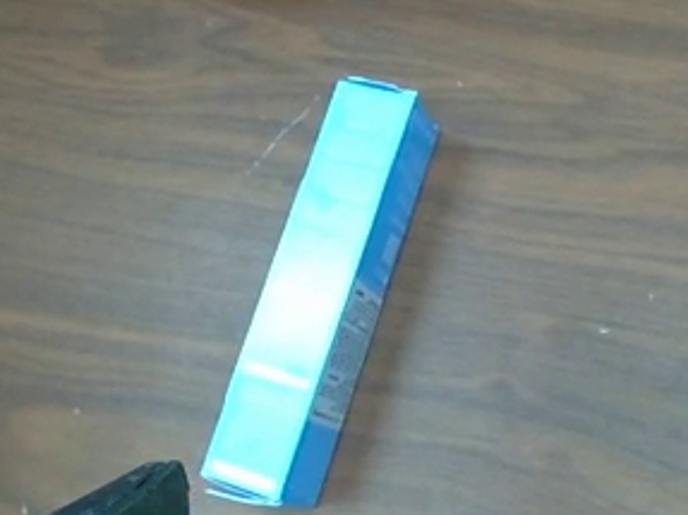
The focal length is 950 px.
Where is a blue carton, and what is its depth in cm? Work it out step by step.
Location: (351, 216)
Edge pixels: (254, 501), (391, 87)
Size in pixels = sqrt((391 - 254)^2 + (501 - 87)^2) = 436 px
Physical size ≈ 15.9 cm
Depth = focal length * physical size / size in pixels = 950 * 15.9 / 436 = 34.6 cm
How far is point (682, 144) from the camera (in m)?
0.359
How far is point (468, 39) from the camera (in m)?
0.387
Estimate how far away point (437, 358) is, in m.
0.367
